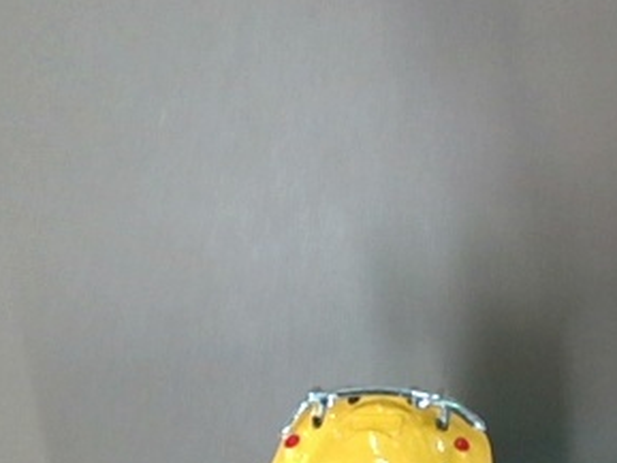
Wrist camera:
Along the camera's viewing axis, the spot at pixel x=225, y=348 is 0.323 meters out.
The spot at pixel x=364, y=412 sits 0.151 meters from the camera.
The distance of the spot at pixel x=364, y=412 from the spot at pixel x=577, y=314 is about 0.176 meters.
